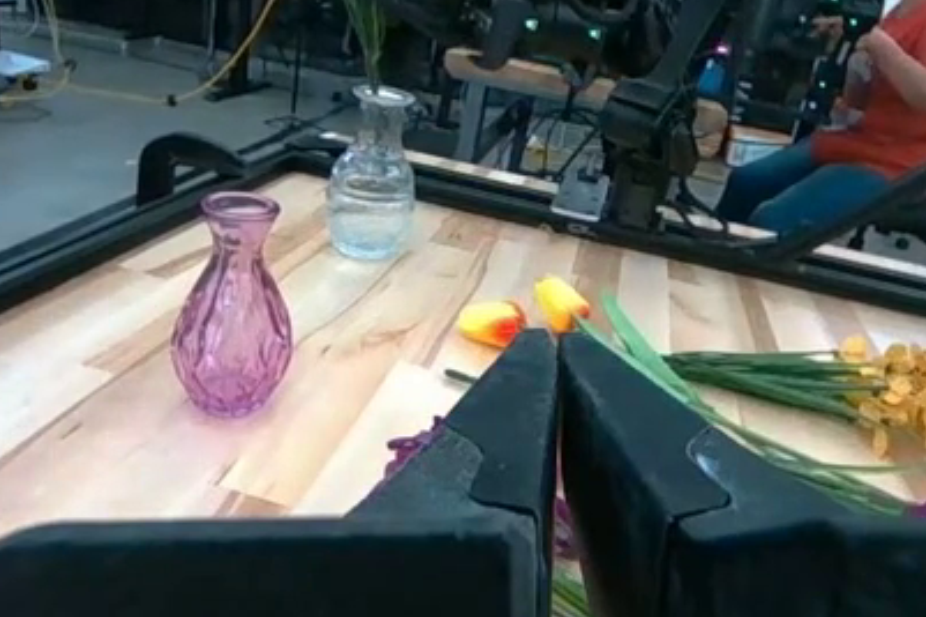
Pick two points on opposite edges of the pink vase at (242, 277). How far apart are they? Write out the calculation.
Physical size ≈ 11.3 cm
Edge pixels: (220, 415), (256, 196)
Size in pixels = √((256 - 220)² + (415 - 196)²) = 222 px
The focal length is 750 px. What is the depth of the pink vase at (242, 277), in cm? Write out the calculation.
Distance from the camera = focal length · physical size / size in pixels = 750 · 11.3 / 222 = 38.2 cm
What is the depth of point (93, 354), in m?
0.42
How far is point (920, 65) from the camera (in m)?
1.92
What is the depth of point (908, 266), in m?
0.83
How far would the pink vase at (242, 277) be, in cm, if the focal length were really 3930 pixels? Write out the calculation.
Distance from the camera = focal length · physical size / size in pixels = 3930 · 11.3 / 222 = 200.0 cm
